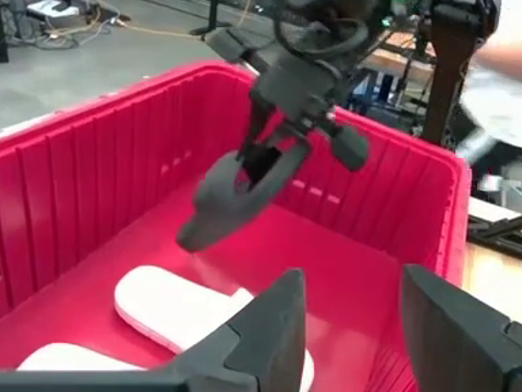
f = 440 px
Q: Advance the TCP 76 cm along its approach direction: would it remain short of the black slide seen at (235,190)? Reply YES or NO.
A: NO
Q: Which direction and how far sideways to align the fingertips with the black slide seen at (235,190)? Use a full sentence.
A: I need to move sideways to line up with the black slide seen at (235,190), and the move is 9.6 cm to the left.
